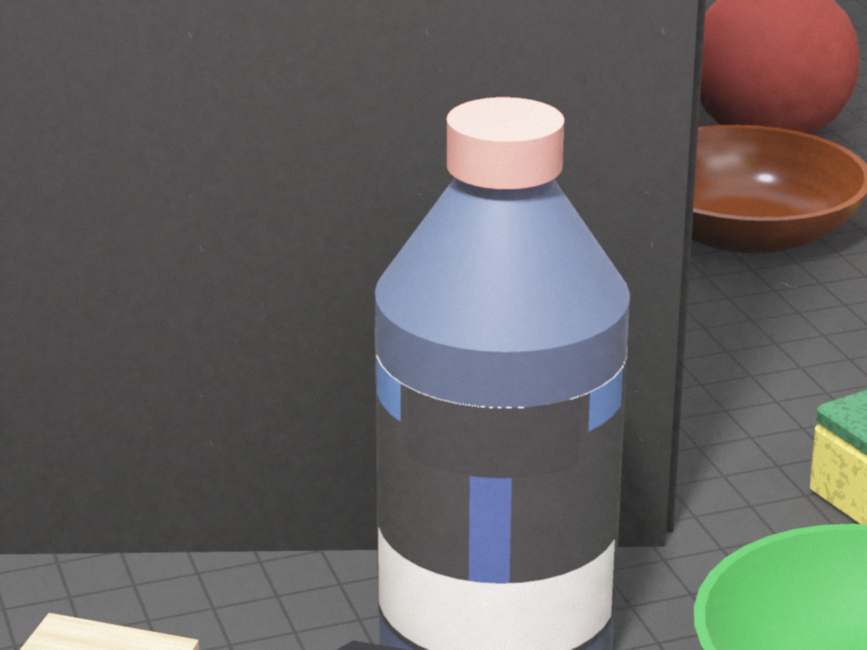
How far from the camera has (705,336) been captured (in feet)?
2.660

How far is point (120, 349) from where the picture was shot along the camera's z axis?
2.126ft

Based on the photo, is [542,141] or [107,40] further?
[107,40]

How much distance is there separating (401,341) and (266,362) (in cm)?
9.1

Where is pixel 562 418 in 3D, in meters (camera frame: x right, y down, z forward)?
(0.034, 0.024, 0.570)

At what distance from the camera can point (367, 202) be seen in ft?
2.061

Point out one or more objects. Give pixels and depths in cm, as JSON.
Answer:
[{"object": "bowl", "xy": [771, 188], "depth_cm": 91.6}]

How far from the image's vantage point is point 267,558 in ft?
2.225

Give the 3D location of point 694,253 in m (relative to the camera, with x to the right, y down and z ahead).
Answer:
(0.104, -0.029, 0.874)

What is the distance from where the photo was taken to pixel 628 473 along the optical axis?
26.46 inches

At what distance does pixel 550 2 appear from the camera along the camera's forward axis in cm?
60.2

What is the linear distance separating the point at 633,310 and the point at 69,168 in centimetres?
16.9

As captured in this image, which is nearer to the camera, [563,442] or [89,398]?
[563,442]

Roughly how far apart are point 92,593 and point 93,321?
0.275 feet

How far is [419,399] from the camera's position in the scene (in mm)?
572

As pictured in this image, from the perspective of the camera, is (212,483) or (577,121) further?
(212,483)

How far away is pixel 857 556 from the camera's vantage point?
2.119 ft

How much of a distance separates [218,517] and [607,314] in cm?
16.6
